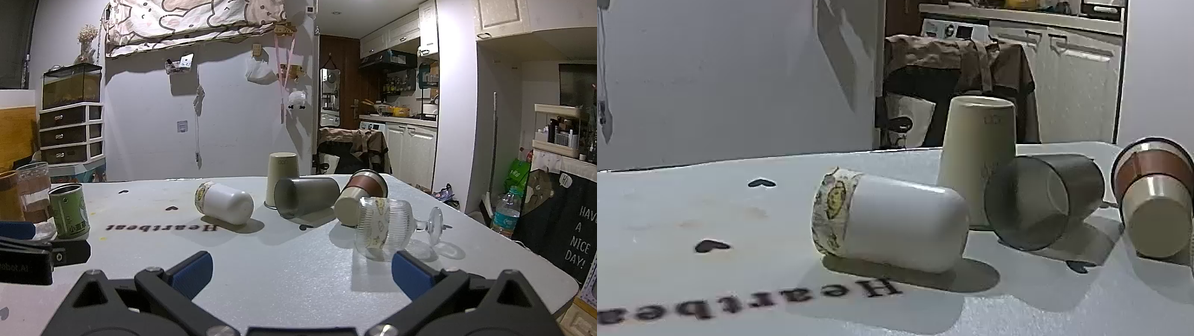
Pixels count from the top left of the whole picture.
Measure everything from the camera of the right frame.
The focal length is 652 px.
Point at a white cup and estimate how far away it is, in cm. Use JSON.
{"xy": [894, 222], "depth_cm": 42.5}
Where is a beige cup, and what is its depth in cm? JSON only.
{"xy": [976, 140], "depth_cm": 51.7}
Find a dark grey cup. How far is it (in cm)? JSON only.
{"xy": [1046, 201], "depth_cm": 48.4}
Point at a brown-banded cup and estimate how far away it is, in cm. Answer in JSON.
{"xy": [1154, 196], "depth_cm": 45.7}
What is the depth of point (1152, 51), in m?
1.834
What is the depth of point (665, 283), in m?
0.422
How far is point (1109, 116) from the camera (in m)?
2.082
